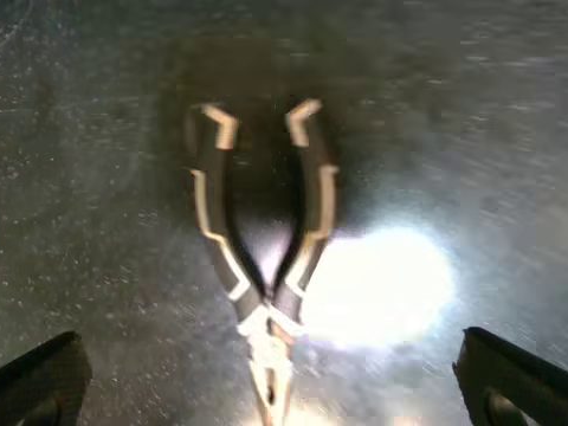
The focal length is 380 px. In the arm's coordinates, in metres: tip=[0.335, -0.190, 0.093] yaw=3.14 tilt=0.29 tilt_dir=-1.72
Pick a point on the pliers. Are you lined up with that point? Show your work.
Pliers: pixel (269, 326)
Going straight down, the gripper lands at: (267, 260)
Gap right in the image ≈ 0.001 m
Gap up in the image ≈ -0.025 m
Image right, in the arm's axes = (cos(yaw), sin(yaw)) = (cos(3.14), sin(3.14)) = (-1.000, 0.002)
Image up, in the arm's axes = (-sin(yaw), cos(yaw)) = (-0.002, -1.000)
Move = gap right * image right + gap up * image up = 0.001 * (-1.000, 0.002) + (-0.025) * (-0.002, -1.000) = (-0.001, 0.025) m
New position = tip + move = (0.335, -0.190) + (-0.001, 0.025) = (0.334, -0.165) m
Distance to move = sqrt((-0.001)^2 + 0.025^2) = 0.025 m
Lined up (within 0.02 m)? 0.025 >= 0.02, so no
